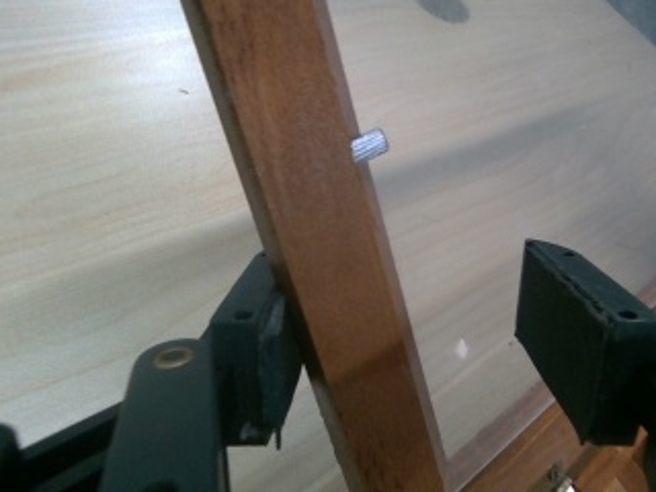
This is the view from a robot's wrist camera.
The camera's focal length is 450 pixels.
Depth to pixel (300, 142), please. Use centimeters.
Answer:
Measured from the camera, pixel (300, 142) is 7.3 cm away.
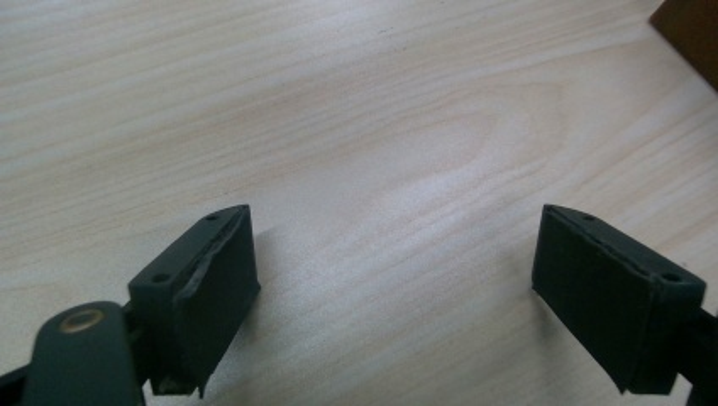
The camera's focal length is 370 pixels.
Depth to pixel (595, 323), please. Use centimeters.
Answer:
Measured from the camera, pixel (595, 323) is 7.2 cm away.
